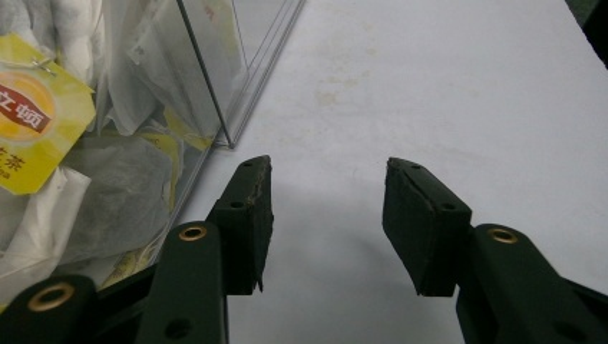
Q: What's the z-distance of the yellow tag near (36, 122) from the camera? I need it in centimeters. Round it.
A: 8cm.
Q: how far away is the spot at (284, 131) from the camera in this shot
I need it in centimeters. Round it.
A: Looks like 15cm.
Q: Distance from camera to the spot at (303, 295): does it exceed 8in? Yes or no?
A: No.
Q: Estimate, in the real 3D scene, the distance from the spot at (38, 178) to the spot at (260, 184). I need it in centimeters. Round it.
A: About 6cm.
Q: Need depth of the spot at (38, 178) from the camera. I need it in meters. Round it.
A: Close to 0.08m.
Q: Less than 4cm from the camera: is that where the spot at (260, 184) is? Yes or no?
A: No.
